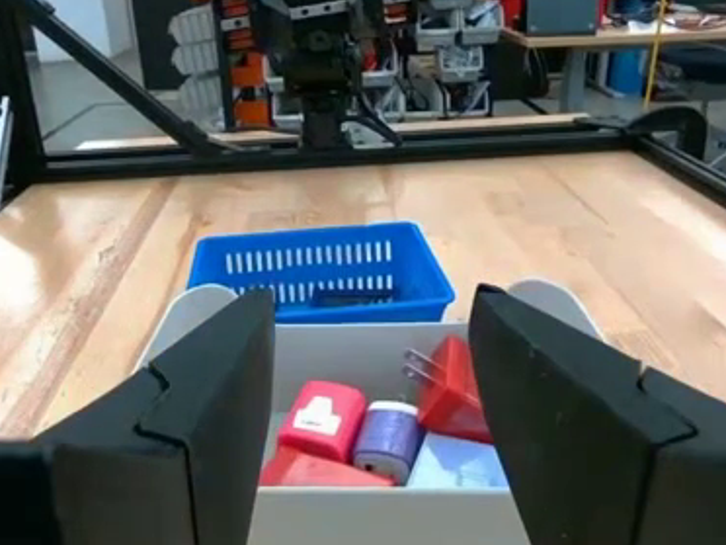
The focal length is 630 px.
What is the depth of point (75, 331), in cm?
43.6
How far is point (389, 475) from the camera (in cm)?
27.8
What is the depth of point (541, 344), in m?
0.080
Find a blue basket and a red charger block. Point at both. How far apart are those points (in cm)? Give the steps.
Blue basket: pixel (326, 268), depth ≈ 43.7 cm
Red charger block: pixel (321, 426), depth ≈ 28.9 cm
Difference in the image plane ≈ 5.8 cm
Depth difference = 43.7 − 28.9 = 14.8 cm
Total distance = √(difference in the image plane² + depth difference²) = √(5.8² + 14.8²) = 15.9 cm
